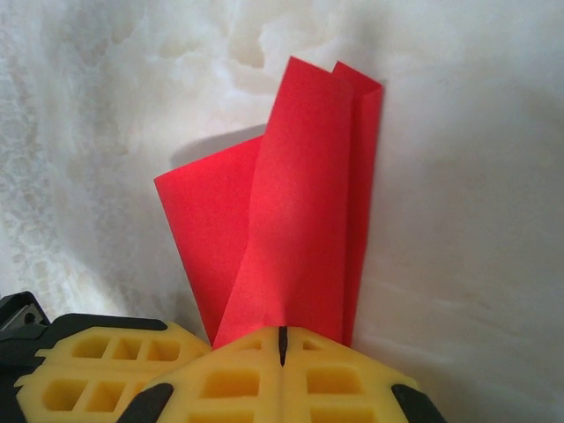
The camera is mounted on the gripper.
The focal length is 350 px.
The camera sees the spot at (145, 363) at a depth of 11.0cm.
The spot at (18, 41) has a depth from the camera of 22.1cm.
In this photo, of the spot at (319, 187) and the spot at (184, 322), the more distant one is the spot at (184, 322).
